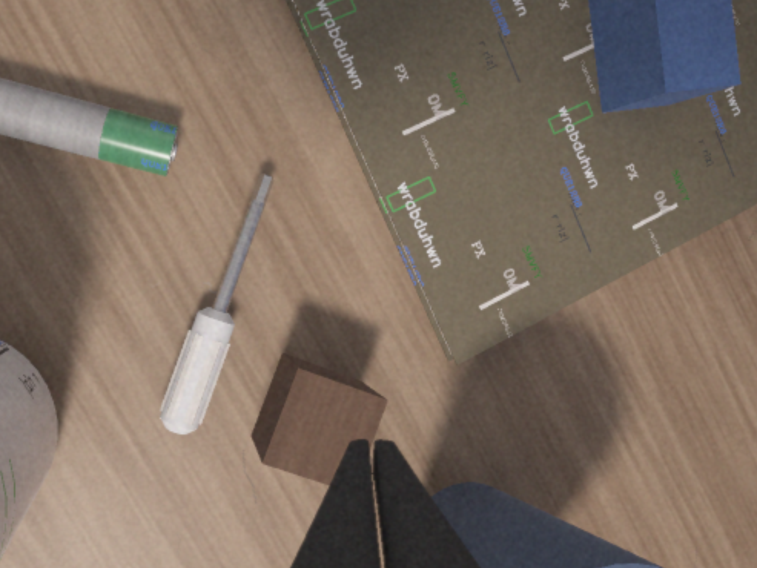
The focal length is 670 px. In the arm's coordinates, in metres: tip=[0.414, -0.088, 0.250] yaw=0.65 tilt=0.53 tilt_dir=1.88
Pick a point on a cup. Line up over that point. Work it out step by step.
Cup: at (564, 562)
Going straight down, the gripper lands at: (247, 325)
Error right in the image ≈ 0.078 m
Error up in the image ≈ -0.057 m
Image right, in the arm's axes = (cos(yaw), sin(yaw)) = (cos(0.65), sin(0.65)) = (0.796, 0.605)
Image up, in the arm's axes = (-sin(yaw), cos(yaw)) = (-0.605, 0.796)
Move = error right * image right + error up * image up = 0.078 * (0.796, 0.605) + (-0.057) * (-0.605, 0.796) = (0.097, 0.002) m
Goal = tip + move = (0.414, -0.088) + (0.097, 0.002) = (0.511, -0.086) m
Length of the move = sqrt(0.097^2 + 0.002^2) = 0.097 m
Lined up to begin with (within 0.02 m)? 0.097 >= 0.02, so no
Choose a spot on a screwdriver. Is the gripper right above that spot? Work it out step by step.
Screwdriver: at (211, 333)
Going straight down, the gripper lands at: (247, 325)
Error right in the image ≈ -0.015 m
Error up in the image ≈ -0.001 m
Image right, in the arm's axes = (cos(yaw), sin(yaw)) = (cos(0.65), sin(0.65)) = (0.796, 0.605)
Image up, in the arm's axes = (-sin(yaw), cos(yaw)) = (-0.605, 0.796)
Move = error right * image right + error up * image up = -0.015 * (0.796, 0.605) + (-0.001) * (-0.605, 0.796) = (-0.011, -0.010) m
Goal = tip + move = (0.414, -0.088) + (-0.011, -0.010) = (0.403, -0.098) m
Length of the move = sqrt((-0.011)^2 + (-0.010)^2) = 0.015 m
Lined up (within 0.02 m)? 0.015 < 0.02, so yes
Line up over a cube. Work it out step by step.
Cube: at (314, 418)
Going straight down, the gripper lands at: (247, 325)
Error right in the image ≈ 0.018 m
Error up in the image ≈ -0.028 m
Image right, in the arm's axes = (cos(yaw), sin(yaw)) = (cos(0.65), sin(0.65)) = (0.796, 0.605)
Image up, in the arm's axes = (-sin(yaw), cos(yaw)) = (-0.605, 0.796)
Move = error right * image right + error up * image up = 0.018 * (0.796, 0.605) + (-0.028) * (-0.605, 0.796) = (0.031, -0.011) m
Goal = tip + move = (0.414, -0.088) + (0.031, -0.011) = (0.445, -0.099) m
Length of the move = sqrt(0.031^2 + (-0.011)^2) = 0.033 m
Lined up to begin with (within 0.02 m)? 0.033 >= 0.02, so no
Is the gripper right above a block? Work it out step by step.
Block: at (665, 34)
Going straight down, the gripper lands at: (247, 325)
Error right in the image ≈ 0.139 m
Error up in the image ≈ 0.105 m
Image right, in the arm's axes = (cos(yaw), sin(yaw)) = (cos(0.65), sin(0.65)) = (0.796, 0.605)
Image up, in the arm's axes = (-sin(yaw), cos(yaw)) = (-0.605, 0.796)
Move = error right * image right + error up * image up = 0.139 * (0.796, 0.605) + 0.105 * (-0.605, 0.796) = (0.047, 0.168) m
Goal = tip + move = (0.414, -0.088) + (0.047, 0.168) = (0.461, 0.080) m
Length of the move = sqrt(0.047^2 + 0.168^2) = 0.174 m
Lined up (within 0.02 m)? 0.174 >= 0.02, so no
